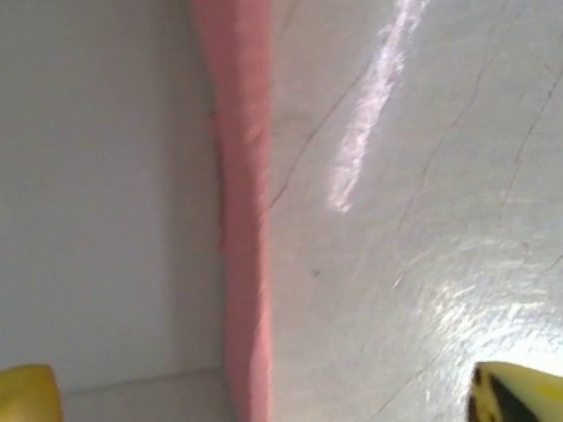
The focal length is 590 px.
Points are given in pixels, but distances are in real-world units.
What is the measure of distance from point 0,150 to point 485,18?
0.100 metres

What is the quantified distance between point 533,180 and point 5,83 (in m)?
0.124

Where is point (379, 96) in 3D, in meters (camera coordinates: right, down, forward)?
(0.021, -0.024, 0.124)

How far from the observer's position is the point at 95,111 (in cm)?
11.2

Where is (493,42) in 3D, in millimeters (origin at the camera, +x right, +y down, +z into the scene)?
(44, -35, 122)

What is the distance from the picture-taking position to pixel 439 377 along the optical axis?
0.201 m

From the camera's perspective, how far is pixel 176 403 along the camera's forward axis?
0.540 ft

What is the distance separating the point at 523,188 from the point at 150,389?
0.114 meters

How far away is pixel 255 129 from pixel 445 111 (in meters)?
0.048

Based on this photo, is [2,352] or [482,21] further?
[2,352]

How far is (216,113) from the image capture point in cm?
11.6

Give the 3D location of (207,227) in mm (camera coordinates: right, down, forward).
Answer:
(-17, 4, 137)

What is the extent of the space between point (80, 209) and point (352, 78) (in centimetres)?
6.4

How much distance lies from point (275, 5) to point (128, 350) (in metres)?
0.100

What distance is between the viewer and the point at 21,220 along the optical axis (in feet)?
0.407

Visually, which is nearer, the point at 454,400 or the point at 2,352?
the point at 2,352

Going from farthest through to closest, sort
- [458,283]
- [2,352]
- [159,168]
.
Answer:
[458,283]
[2,352]
[159,168]

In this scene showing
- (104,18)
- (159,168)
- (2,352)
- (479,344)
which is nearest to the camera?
(104,18)

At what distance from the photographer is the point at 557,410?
76 millimetres

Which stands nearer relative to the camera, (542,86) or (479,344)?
(542,86)

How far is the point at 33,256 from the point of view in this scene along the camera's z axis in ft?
0.430

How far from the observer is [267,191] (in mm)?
134

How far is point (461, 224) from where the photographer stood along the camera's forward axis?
0.156 metres
